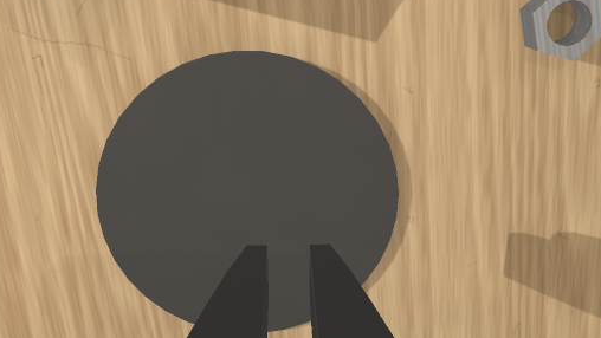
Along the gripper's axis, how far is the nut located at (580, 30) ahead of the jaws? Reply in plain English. 6.0 centimetres forward.
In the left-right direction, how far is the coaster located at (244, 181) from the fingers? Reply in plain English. That's 1.4 centimetres left.
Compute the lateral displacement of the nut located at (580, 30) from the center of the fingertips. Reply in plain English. It's 8.5 centimetres right.
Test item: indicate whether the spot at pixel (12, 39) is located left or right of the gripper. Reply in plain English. Left!
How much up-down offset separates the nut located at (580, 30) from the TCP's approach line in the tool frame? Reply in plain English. About 4.7 centimetres up.
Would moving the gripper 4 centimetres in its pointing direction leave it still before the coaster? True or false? True.
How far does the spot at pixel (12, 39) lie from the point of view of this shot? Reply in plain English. 18.8 centimetres or so.
